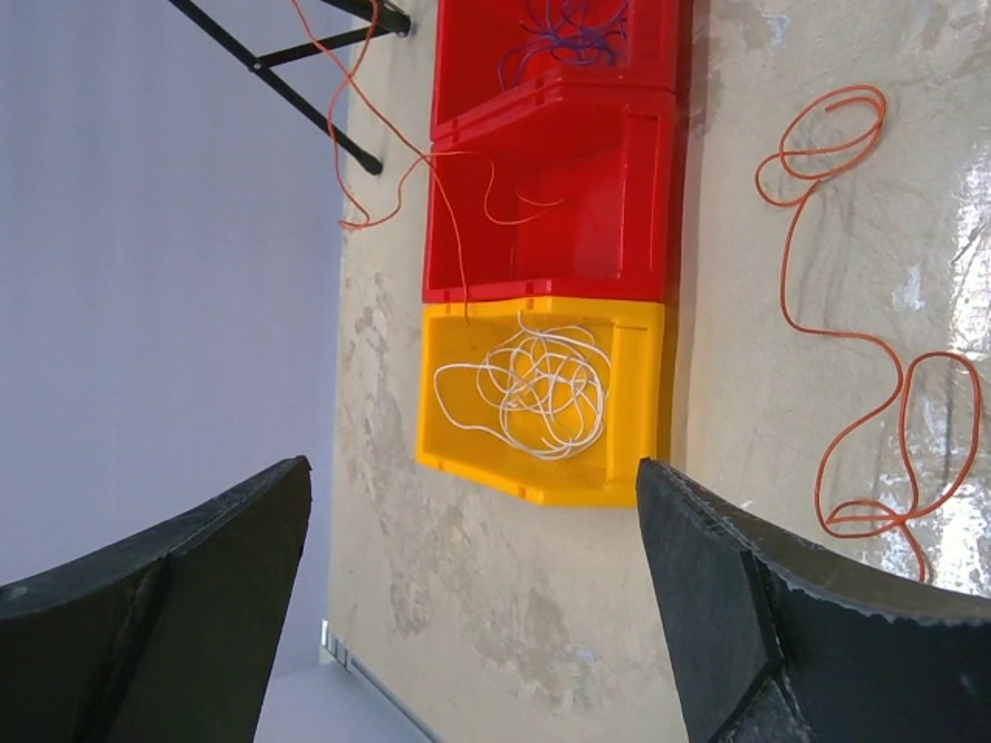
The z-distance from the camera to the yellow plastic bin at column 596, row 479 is 37.1 centimeters.
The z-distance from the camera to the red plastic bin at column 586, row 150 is 41.9 centimeters.
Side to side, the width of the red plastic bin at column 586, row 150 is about 11.9 centimeters.
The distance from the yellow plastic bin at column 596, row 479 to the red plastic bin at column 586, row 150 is 22.5 centimeters.
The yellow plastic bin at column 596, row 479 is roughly 11.9 centimeters across.
